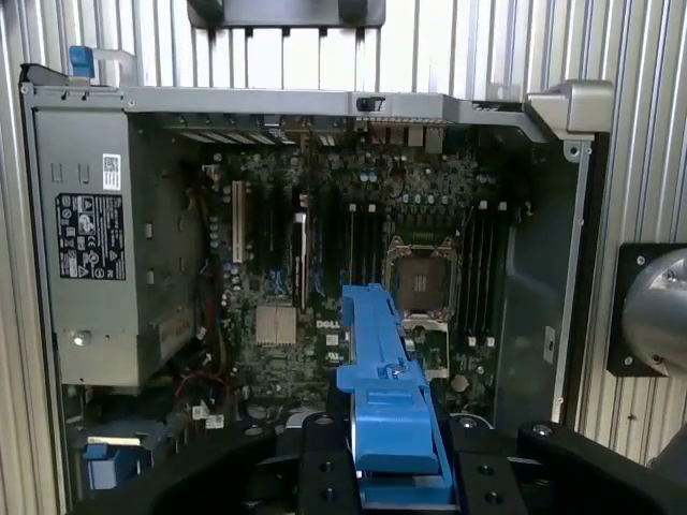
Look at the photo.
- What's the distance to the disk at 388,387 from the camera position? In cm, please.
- 12.4 cm
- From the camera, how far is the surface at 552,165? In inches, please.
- 14.1 in
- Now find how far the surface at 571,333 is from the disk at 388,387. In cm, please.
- 27.1 cm
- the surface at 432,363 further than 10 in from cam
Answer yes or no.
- Yes
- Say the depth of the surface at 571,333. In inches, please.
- 13.2 in
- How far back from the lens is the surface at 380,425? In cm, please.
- 10.6 cm
